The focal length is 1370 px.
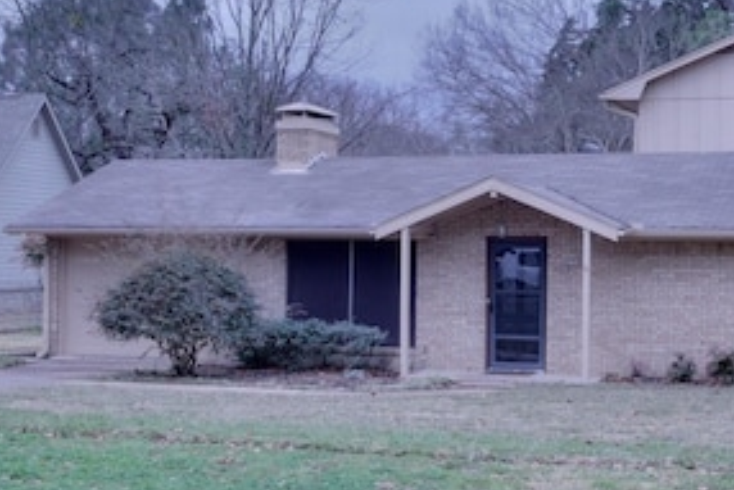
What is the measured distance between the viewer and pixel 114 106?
153ft

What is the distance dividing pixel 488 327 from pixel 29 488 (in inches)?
477

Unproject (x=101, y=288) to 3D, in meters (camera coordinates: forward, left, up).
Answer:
(24.01, 4.58, -0.74)

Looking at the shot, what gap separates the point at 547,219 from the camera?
20.4 m

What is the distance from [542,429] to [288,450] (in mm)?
2851

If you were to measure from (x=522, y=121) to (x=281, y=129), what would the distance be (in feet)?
59.2

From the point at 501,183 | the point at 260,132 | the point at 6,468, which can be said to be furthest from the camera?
the point at 260,132

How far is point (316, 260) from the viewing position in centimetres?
2228

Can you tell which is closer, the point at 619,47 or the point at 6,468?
the point at 6,468

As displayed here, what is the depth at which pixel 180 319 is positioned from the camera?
1959 centimetres

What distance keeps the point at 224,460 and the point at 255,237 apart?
11.8 m

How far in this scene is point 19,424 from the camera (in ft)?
42.8

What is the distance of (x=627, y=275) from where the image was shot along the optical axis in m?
20.1

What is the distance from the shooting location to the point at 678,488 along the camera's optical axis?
370 inches

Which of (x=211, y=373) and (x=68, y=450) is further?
(x=211, y=373)

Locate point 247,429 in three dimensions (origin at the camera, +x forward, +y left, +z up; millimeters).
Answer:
(12811, 1095, -1703)

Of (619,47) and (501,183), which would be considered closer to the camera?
(501,183)

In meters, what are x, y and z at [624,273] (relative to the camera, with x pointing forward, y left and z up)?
(20.12, -3.83, -0.42)

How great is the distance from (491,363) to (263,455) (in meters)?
10.3

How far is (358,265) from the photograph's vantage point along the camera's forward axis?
2196 centimetres

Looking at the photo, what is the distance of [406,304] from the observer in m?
20.1

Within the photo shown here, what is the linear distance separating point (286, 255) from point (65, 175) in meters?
20.7

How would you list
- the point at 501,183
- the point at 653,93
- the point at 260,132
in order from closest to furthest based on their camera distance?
the point at 501,183, the point at 653,93, the point at 260,132
